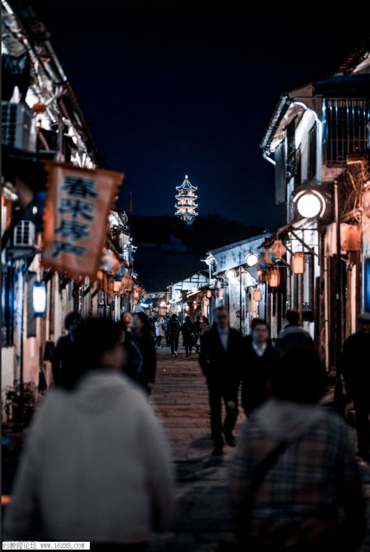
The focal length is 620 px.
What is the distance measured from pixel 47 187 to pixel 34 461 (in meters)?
7.00

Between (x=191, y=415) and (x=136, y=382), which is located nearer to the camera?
(x=136, y=382)

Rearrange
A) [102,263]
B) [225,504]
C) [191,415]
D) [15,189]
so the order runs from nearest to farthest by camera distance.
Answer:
[225,504]
[15,189]
[191,415]
[102,263]

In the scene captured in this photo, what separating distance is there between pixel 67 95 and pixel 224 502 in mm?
12463

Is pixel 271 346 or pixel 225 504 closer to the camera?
pixel 225 504

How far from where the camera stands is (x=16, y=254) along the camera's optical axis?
13.5 metres

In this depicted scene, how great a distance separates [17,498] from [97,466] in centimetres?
47

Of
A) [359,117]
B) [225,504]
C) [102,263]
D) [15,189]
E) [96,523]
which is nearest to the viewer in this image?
[96,523]

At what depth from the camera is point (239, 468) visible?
366 centimetres

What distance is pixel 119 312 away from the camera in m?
50.7

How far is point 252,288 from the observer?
38.9 m

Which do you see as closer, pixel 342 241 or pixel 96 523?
pixel 96 523

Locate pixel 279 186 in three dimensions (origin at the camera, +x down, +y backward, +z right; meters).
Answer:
(-4.00, -28.03, 4.24)

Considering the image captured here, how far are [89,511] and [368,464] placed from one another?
25.4ft

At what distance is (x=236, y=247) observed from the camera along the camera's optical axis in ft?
186

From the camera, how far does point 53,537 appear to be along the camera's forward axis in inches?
131

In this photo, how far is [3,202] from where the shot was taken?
11.0 metres

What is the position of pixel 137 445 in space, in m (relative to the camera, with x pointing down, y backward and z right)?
(0.91, -3.36, -0.25)

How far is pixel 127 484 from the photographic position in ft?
10.8

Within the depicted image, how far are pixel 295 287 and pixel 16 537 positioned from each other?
77.0 ft

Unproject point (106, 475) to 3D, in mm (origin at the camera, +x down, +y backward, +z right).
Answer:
(1044, -3270, -412)

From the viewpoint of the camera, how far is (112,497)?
3.25m

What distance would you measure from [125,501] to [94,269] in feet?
20.7
